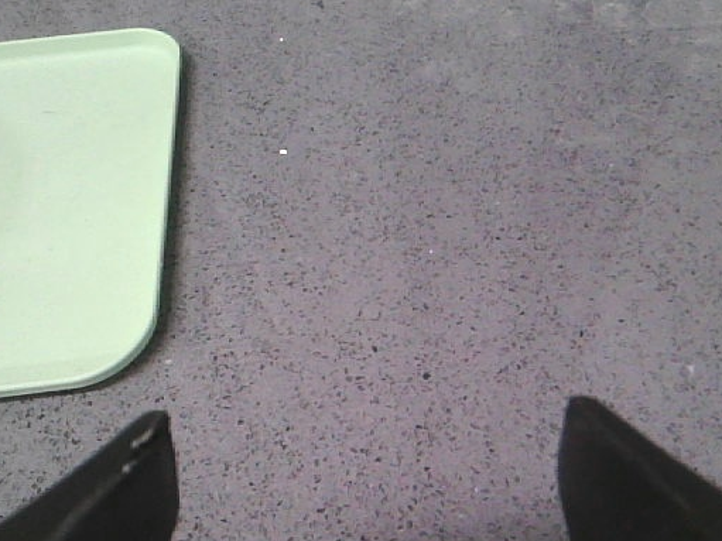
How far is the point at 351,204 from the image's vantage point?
377 mm

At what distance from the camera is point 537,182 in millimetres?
379

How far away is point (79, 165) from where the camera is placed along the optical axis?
0.40m

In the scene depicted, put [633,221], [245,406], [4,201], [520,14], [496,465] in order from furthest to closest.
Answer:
[520,14] → [4,201] → [633,221] → [245,406] → [496,465]

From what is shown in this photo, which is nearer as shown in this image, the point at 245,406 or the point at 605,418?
the point at 605,418

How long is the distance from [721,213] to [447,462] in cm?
19.8

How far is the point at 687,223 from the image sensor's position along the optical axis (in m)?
0.35

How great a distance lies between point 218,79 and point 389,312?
0.22 meters

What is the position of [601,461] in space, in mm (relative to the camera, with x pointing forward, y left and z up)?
(97, -33, -26)

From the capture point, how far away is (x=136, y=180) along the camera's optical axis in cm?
39.5

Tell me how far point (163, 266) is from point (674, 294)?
0.822 ft

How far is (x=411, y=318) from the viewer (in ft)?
1.08

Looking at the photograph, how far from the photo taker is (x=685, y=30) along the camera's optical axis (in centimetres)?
45.4

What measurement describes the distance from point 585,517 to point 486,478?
0.18 m

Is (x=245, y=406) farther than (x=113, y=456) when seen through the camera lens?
Yes

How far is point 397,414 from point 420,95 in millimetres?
216

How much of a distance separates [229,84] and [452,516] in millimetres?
303

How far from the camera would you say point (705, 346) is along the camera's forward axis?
311 mm

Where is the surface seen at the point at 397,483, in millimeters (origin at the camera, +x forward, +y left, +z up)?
(281, -15, -86)

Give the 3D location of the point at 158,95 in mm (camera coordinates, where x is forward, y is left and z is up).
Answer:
(440, 127, 110)

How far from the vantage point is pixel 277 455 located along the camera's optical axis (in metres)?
0.29

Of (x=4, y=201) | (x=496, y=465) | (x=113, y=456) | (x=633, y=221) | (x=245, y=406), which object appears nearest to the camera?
(x=113, y=456)

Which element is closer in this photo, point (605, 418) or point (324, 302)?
point (605, 418)
